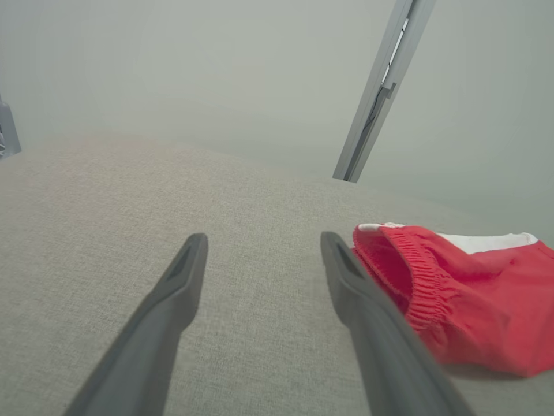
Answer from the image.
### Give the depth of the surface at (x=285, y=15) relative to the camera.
57.4 centimeters

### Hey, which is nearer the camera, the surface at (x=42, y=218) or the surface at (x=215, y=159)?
The surface at (x=42, y=218)

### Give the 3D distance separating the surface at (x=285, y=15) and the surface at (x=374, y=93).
25.3 centimeters

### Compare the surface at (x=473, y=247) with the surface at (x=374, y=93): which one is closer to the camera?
The surface at (x=473, y=247)

